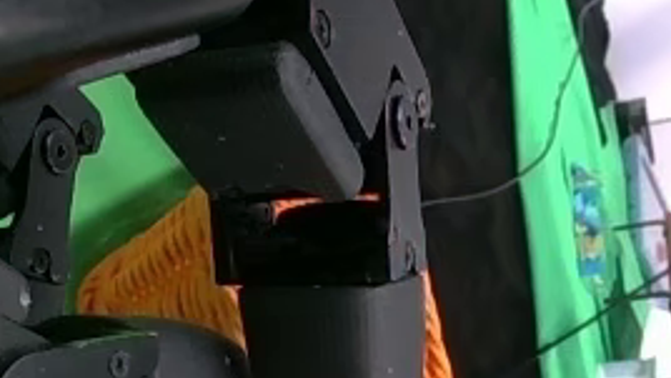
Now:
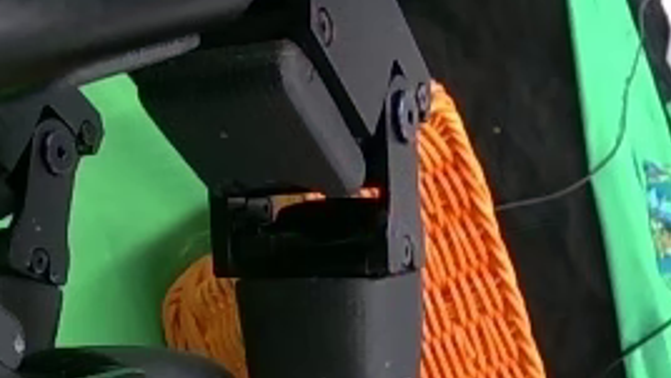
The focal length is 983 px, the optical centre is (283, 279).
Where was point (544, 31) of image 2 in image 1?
[483, 33]
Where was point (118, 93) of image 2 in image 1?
hidden
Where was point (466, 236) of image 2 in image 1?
hidden
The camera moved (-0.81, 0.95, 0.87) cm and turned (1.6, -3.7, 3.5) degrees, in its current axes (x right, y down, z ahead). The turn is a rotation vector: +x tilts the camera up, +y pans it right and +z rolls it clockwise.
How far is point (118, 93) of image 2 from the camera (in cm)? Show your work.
Match in image 1: hidden, so can't triangulate
Estimated depth ~ 35.6 cm
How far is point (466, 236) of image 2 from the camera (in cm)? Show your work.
Match in image 1: hidden, so can't triangulate
Estimated depth ~ 44.9 cm
